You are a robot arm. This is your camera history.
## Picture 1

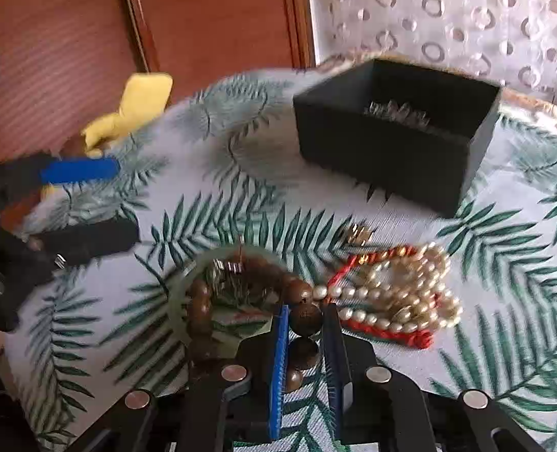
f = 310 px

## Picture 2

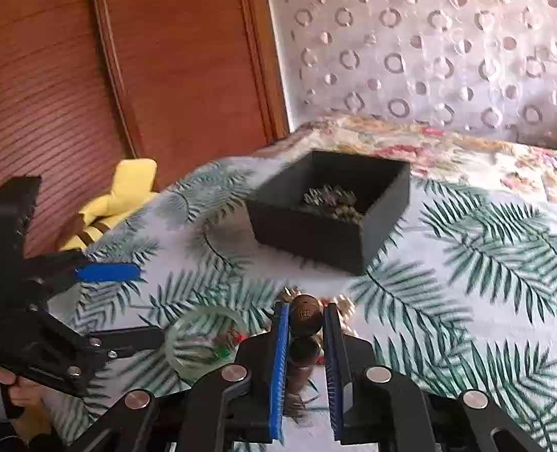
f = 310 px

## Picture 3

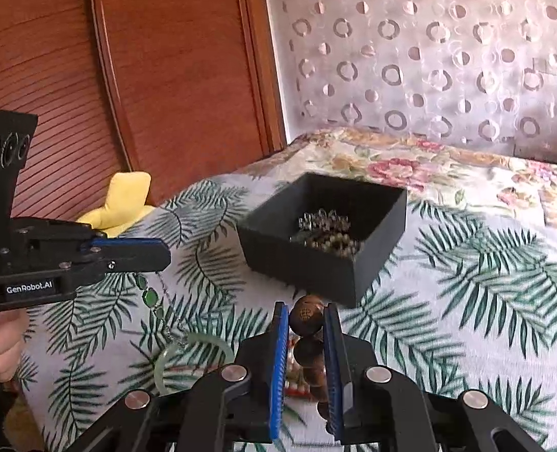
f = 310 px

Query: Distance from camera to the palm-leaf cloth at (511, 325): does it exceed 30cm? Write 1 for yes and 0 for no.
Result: 0
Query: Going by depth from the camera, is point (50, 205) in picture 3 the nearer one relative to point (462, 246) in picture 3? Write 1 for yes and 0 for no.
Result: 0
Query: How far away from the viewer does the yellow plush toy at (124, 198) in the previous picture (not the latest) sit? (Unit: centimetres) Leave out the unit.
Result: 69.2
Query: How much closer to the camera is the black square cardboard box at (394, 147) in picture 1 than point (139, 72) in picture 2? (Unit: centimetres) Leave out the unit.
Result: 70.1
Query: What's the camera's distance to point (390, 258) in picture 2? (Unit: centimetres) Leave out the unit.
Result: 27.5
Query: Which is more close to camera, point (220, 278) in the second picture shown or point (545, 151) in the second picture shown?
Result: point (220, 278) in the second picture shown
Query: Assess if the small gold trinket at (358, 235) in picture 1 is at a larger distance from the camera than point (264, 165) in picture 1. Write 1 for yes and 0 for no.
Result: 0
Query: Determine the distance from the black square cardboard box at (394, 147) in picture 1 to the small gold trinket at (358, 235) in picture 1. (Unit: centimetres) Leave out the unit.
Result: 5.8
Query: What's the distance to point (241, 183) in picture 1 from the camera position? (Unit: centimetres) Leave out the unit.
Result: 24.4
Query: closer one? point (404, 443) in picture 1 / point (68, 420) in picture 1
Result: point (404, 443) in picture 1
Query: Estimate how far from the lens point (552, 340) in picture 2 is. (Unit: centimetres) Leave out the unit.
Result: 15.5
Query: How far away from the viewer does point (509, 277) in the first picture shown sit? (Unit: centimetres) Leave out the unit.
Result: 13.9
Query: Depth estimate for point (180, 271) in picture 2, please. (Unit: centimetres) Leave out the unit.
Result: 32.6
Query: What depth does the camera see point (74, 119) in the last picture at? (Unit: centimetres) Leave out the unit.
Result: 76.7
